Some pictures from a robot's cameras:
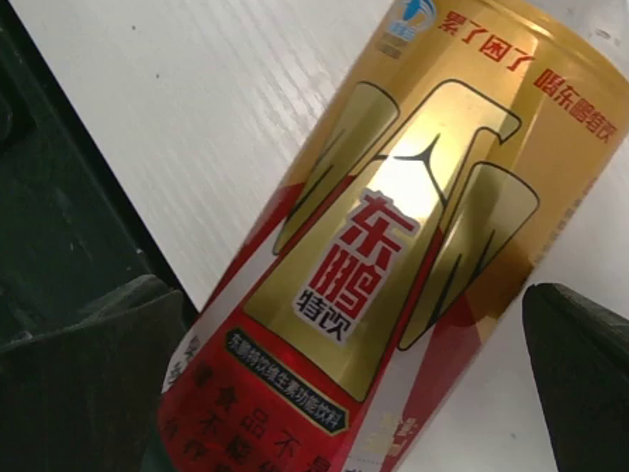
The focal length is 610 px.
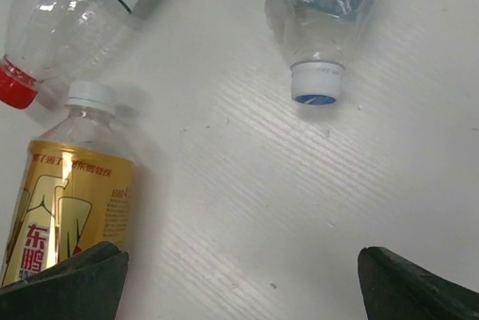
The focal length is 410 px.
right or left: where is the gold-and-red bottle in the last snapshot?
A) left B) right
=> A) left
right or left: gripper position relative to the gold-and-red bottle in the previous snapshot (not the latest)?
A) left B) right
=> A) left
